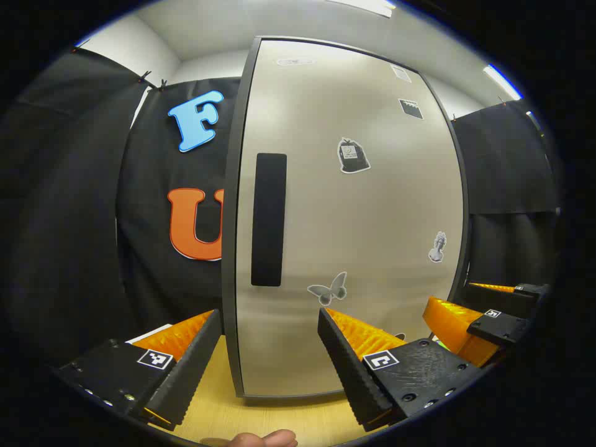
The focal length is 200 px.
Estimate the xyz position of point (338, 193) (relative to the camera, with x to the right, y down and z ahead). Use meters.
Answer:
(0.048, -0.040, 0.226)

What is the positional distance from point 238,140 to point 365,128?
16.8 cm

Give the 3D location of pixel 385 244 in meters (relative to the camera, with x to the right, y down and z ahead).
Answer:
(0.112, 0.030, 0.233)

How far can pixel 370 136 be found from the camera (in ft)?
0.760

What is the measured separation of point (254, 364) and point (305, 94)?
1.468ft

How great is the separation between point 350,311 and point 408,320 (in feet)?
0.378

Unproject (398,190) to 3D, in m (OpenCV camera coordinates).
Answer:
(0.134, -0.048, 0.235)

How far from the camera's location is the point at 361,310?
0.231m

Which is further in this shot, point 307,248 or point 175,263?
point 175,263

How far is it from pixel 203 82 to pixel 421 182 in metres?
1.039

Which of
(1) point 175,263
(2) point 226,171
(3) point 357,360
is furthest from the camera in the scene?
(1) point 175,263

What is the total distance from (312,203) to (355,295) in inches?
5.57

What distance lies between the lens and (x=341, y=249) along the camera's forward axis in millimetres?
226

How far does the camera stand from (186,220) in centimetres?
61.9

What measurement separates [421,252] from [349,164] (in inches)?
6.71

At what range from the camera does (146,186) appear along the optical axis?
1.954 ft

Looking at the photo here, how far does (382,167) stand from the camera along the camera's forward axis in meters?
0.233

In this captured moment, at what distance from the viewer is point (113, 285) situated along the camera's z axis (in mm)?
495

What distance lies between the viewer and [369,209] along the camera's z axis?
0.756 feet

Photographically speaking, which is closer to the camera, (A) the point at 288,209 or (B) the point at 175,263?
(A) the point at 288,209

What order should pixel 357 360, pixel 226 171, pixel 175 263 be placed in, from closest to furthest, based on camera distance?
1. pixel 357 360
2. pixel 226 171
3. pixel 175 263

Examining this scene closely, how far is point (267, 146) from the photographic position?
0.215 m
